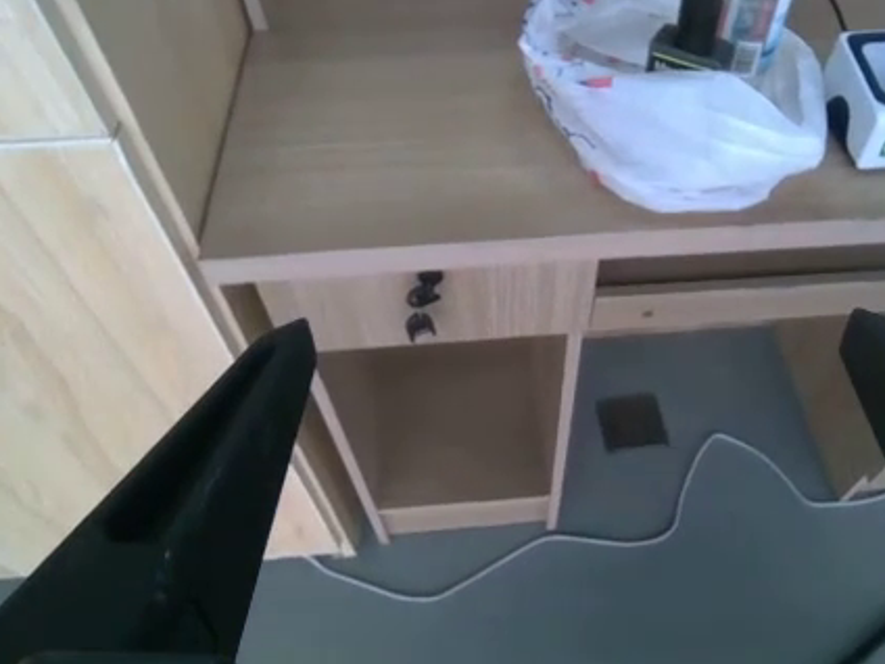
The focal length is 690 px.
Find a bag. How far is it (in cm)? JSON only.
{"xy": [681, 124], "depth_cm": 52.3}
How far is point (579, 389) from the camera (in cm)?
127.6
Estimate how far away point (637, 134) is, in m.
0.533
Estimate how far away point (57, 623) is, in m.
0.072
